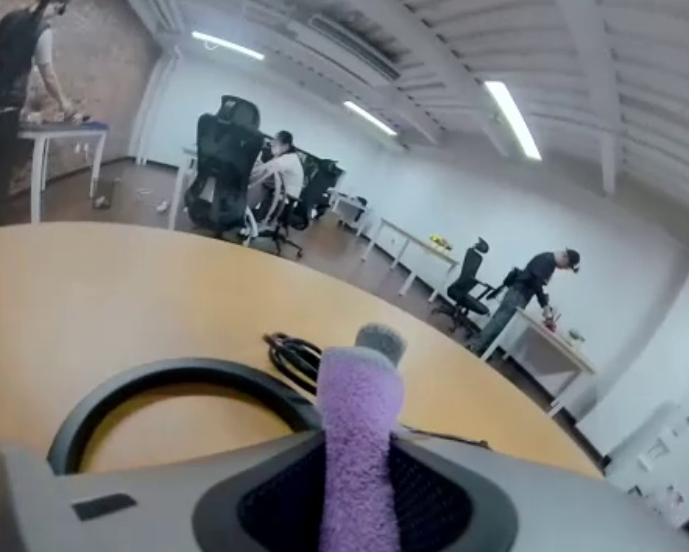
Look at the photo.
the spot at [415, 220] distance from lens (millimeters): 4559
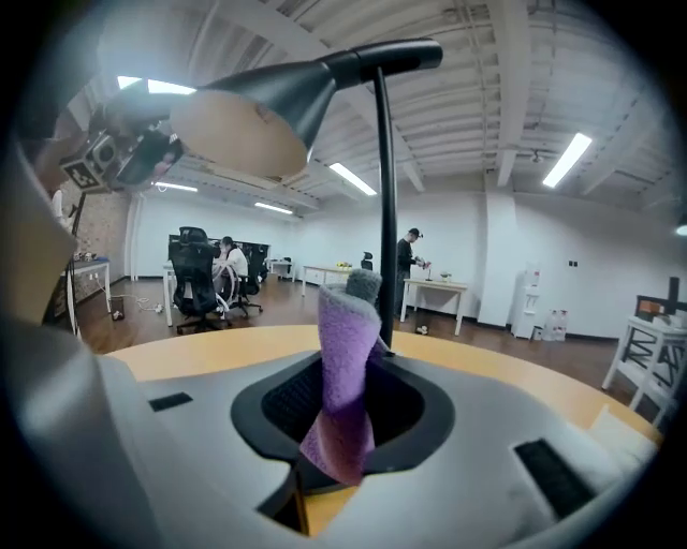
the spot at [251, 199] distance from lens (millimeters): 4665
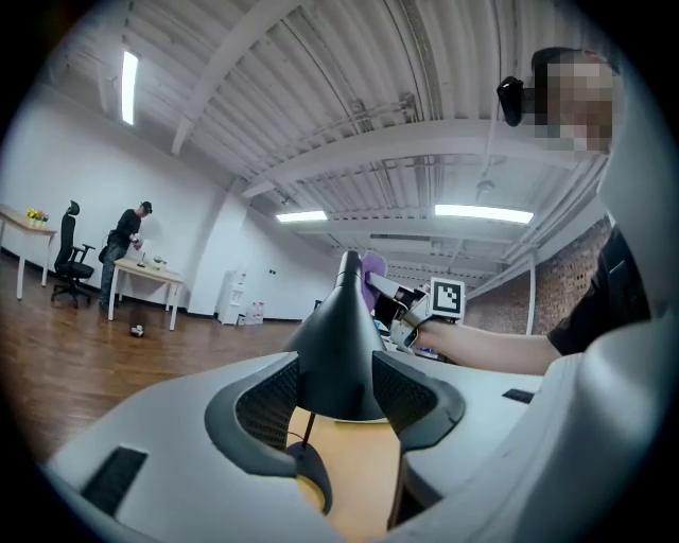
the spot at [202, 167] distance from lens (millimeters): 2096
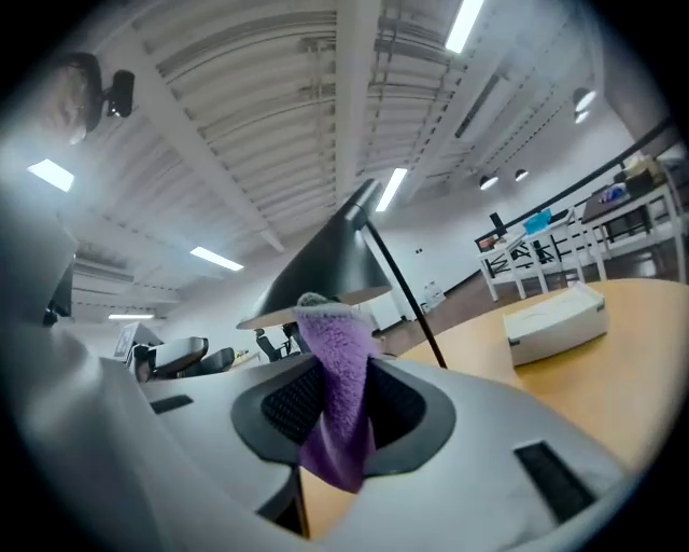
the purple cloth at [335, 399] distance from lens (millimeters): 82
